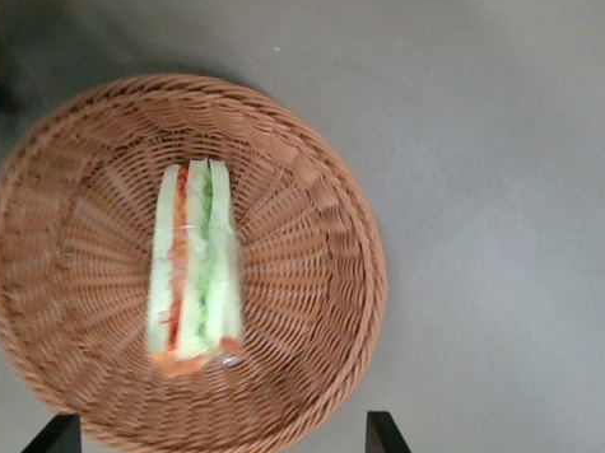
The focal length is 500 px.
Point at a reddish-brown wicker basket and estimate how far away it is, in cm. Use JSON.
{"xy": [68, 224], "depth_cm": 38.7}
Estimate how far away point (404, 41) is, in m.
0.36
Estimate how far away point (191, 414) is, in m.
0.40
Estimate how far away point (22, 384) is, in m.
0.44
